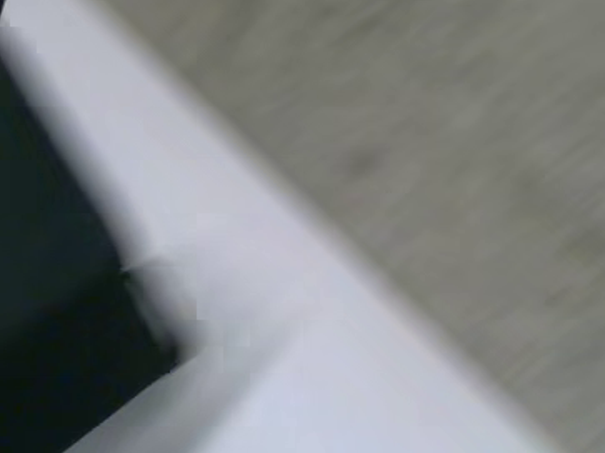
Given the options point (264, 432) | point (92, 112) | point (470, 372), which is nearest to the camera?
point (264, 432)

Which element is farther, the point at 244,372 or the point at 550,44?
the point at 550,44

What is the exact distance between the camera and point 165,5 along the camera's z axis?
0.61 m

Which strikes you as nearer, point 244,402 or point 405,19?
point 244,402

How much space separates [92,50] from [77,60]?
0.04 m

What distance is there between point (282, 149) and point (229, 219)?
133 millimetres

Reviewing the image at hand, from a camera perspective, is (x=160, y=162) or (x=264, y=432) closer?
(x=264, y=432)

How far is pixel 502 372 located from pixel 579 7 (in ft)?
1.05

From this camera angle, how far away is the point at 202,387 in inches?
14.11

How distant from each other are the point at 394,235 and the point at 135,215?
260 millimetres

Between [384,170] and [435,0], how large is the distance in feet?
0.50

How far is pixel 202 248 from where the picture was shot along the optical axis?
452 millimetres

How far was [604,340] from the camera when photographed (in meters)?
0.57

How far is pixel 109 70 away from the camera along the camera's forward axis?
0.55 meters

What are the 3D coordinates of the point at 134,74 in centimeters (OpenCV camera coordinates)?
(-15.1, -13.6, 57.8)

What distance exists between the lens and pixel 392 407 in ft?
1.56

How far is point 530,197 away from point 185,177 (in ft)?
0.94

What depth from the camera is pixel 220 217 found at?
0.50 meters

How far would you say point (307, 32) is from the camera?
575 mm

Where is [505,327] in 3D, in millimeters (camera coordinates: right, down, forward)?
(180, 89, 592)

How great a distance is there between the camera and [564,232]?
1.810ft

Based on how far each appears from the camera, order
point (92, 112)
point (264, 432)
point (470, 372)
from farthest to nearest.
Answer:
point (470, 372) → point (92, 112) → point (264, 432)

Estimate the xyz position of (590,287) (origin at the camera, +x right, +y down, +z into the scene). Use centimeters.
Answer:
(24.2, 5.1, 55.7)
